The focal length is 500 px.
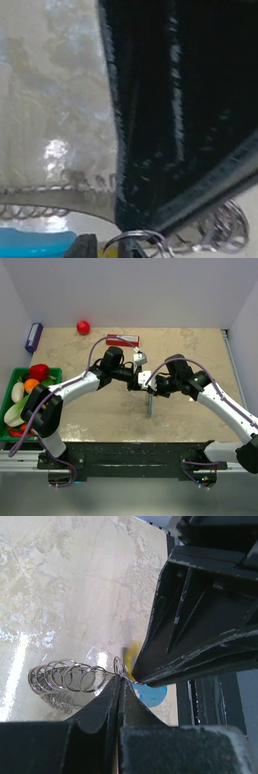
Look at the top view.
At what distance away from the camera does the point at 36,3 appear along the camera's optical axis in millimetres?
318

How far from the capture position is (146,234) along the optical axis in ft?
0.47

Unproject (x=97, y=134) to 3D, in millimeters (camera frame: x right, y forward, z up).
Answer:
(-21, 329, -4)

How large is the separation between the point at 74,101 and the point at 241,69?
22.4 centimetres

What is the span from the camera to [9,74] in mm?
313

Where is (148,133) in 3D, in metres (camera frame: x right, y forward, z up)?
(0.005, 0.138, -0.001)

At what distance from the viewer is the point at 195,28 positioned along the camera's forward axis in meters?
0.11

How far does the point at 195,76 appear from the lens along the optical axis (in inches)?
4.64

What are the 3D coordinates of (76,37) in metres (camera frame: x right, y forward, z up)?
(-0.034, 0.325, 0.057)

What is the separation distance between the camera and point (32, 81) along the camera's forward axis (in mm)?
317

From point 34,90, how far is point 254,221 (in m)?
0.18

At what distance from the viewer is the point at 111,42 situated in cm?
13.1

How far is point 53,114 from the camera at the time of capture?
320 millimetres

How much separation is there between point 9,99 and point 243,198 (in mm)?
176

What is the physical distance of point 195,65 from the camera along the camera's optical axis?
117 millimetres
